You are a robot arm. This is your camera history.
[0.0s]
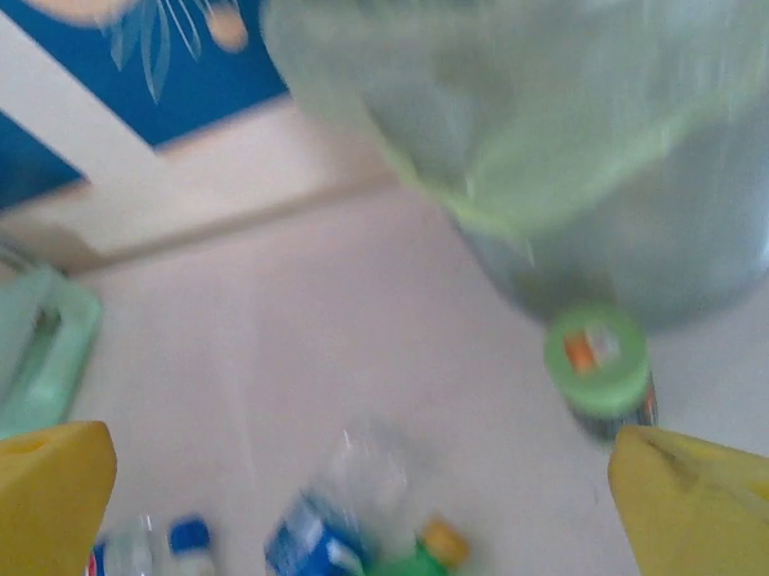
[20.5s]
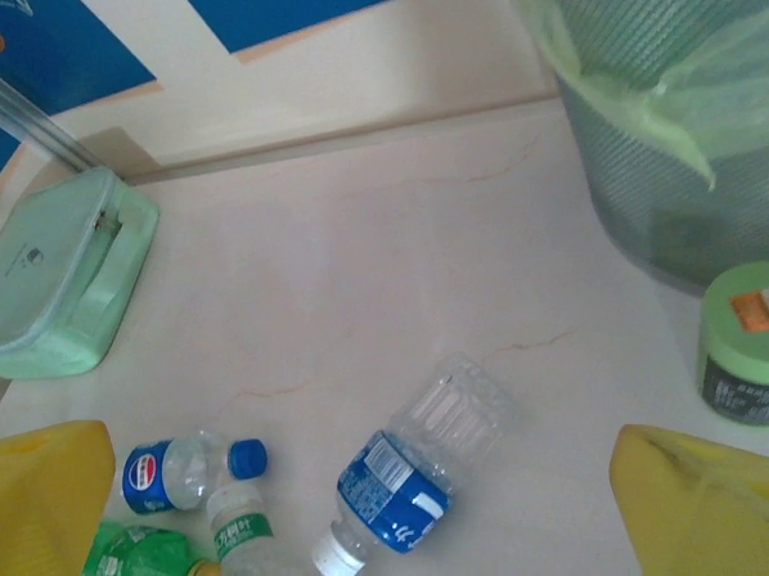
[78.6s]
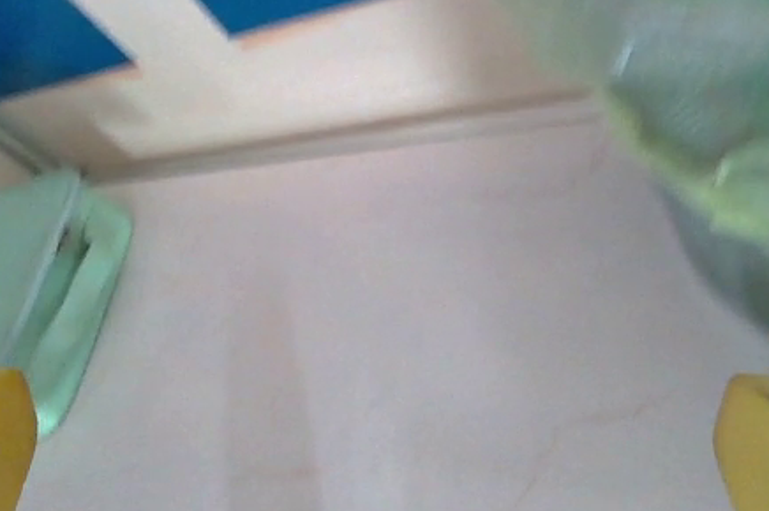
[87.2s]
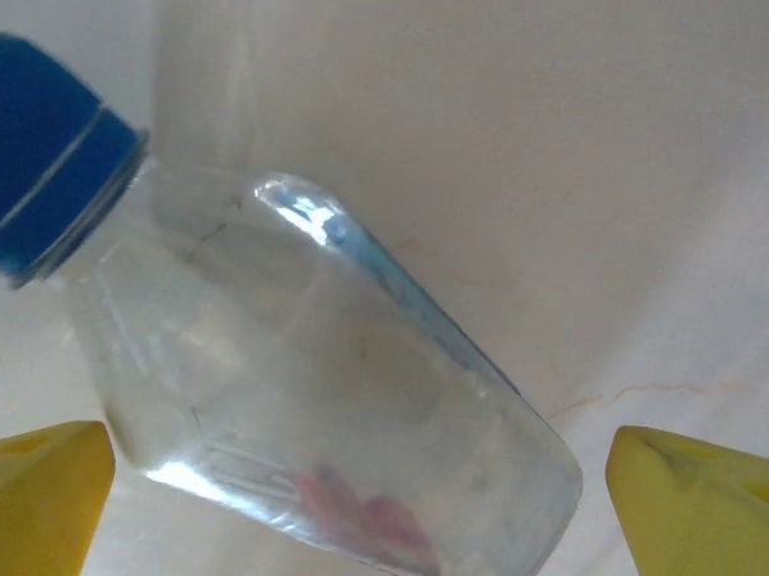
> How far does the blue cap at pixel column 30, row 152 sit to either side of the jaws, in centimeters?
4.9 centimeters to the left.
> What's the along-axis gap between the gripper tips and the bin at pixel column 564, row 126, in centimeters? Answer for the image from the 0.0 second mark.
11.6 centimeters.
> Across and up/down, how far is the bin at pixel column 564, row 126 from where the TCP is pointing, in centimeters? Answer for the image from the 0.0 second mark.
7.3 centimeters to the right and 3.6 centimeters up.
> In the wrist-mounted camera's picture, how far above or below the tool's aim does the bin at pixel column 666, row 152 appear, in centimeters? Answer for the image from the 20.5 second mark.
2.0 centimeters up.
